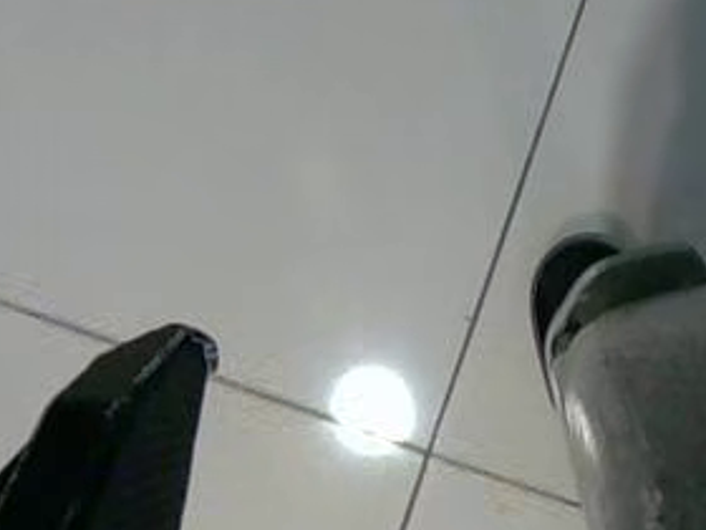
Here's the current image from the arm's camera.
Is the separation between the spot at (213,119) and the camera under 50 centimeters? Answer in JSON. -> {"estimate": false}
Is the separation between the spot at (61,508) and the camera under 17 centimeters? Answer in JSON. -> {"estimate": true}
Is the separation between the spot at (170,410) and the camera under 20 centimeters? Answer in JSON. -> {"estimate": true}
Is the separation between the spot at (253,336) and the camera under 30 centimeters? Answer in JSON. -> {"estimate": false}
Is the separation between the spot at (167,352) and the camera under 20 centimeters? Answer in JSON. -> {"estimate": true}
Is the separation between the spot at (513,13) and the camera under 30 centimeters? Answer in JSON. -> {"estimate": false}
